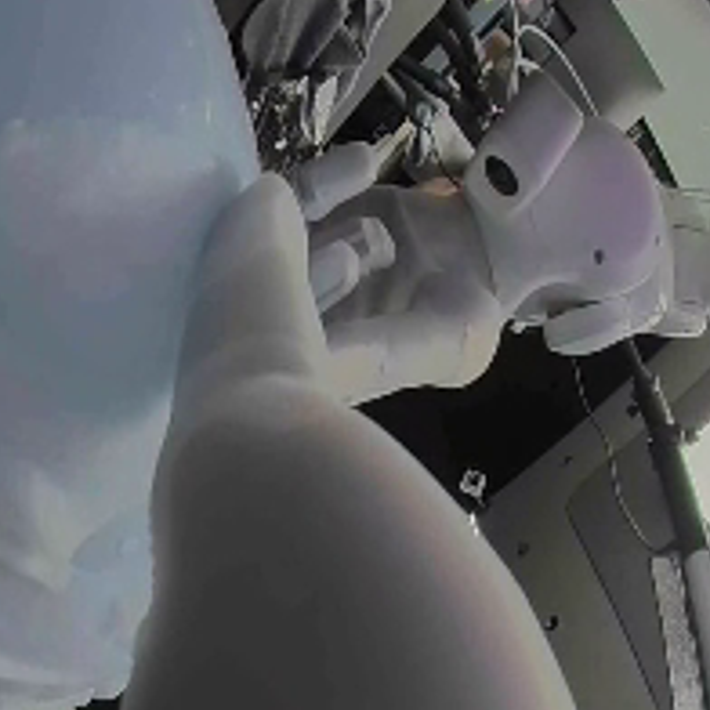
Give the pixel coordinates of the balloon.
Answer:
(12, 48)

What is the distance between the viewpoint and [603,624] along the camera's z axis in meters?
1.78

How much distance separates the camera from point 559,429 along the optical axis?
10.131 ft

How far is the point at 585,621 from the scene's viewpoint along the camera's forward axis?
1.85m

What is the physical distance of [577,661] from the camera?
67.61 inches

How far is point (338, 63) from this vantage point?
1.373 ft

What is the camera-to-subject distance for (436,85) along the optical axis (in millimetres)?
792
